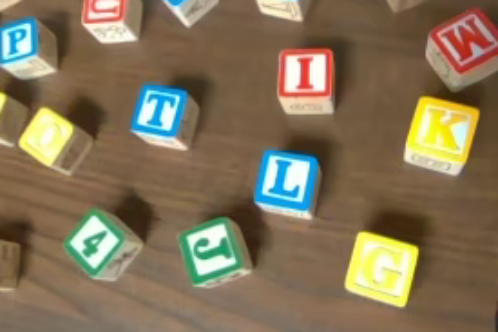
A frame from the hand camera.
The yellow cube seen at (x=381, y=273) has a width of 1.2 inches.
